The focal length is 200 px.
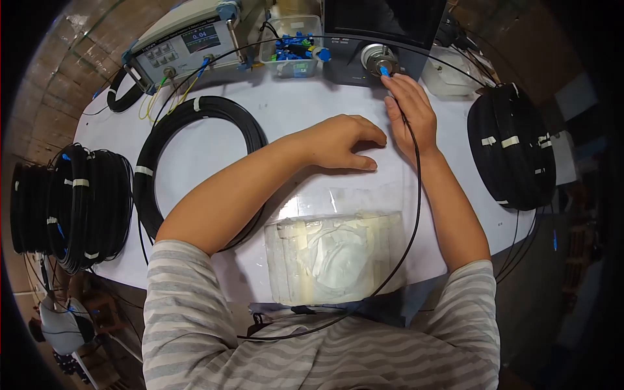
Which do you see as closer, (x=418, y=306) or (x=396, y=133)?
(x=396, y=133)

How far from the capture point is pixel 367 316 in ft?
1.335

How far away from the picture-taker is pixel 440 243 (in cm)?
30.3

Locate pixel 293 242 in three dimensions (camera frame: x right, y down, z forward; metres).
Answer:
(-0.019, 0.068, 0.303)

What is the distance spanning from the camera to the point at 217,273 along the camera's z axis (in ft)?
1.089

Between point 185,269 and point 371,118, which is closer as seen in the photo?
point 185,269

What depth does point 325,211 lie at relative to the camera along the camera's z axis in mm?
335

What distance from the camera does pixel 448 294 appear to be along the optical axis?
9.41 inches

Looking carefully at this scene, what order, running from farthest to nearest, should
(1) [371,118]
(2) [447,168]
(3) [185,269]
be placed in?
(1) [371,118]
(2) [447,168]
(3) [185,269]

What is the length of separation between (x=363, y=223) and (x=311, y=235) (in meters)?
0.082

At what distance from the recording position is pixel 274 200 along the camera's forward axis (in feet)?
1.105

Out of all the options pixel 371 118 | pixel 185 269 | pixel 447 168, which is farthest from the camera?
pixel 371 118

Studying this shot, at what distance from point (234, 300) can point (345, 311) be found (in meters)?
0.262

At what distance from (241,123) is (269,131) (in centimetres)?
5.9

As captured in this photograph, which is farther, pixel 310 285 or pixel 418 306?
pixel 418 306

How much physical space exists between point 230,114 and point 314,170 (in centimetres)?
18.7

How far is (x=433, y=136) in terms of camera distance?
0.277m

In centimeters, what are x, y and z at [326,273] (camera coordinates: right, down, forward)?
(3.2, 11.3, 28.5)

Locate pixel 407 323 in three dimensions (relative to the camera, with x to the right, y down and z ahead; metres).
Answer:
(0.288, 0.354, 0.428)

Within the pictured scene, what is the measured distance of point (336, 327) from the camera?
30.3cm

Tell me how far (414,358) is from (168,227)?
14.77 inches

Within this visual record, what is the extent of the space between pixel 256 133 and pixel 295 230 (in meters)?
0.174

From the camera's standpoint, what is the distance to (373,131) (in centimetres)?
28.7
